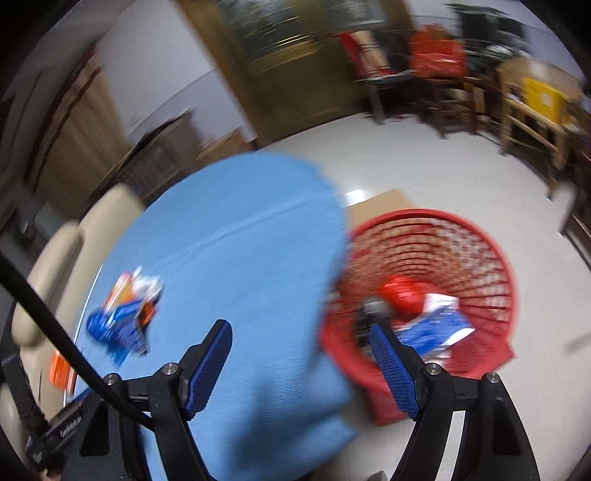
Could you estimate how far the spot at (209, 106) is from the camera in centimetres?
Answer: About 193.7 centimeters
i need the depth for the spot at (160, 170)
In centimetres, please.
Answer: About 179.0 centimeters
What is the depth value of the spot at (389, 370) in centimetres?
Answer: About 8.7 centimeters
For this image, is the spot at (440, 162) less than 73 centimeters away from the camera? (Y/N)
Answer: N
Tell me how far it is between the spot at (296, 346) and the spot at (292, 243). In centimetres, please.
Answer: About 12.6 centimeters
camera to the spot at (222, 99) distance pls
In centimetres, please.
Answer: About 190.6 centimeters
What's the camera's distance to the spot at (292, 243) in centimetres?
Answer: About 27.1 centimeters
